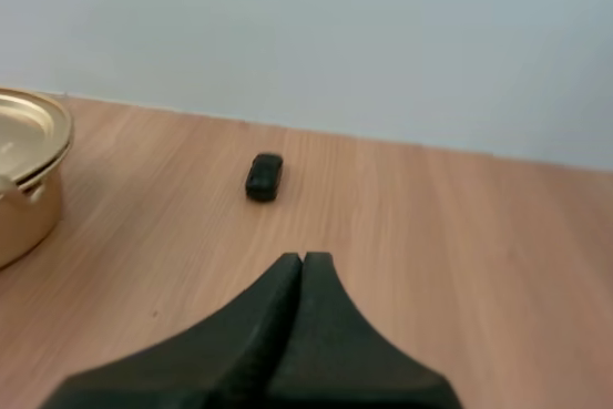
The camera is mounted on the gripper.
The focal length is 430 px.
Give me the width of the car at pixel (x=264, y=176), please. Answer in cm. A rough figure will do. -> My estimate is 3 centimetres.
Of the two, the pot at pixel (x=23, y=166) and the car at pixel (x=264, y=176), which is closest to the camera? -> The pot is the nearer one.
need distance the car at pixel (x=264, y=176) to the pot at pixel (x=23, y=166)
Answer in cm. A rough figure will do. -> It comes to 17 centimetres.
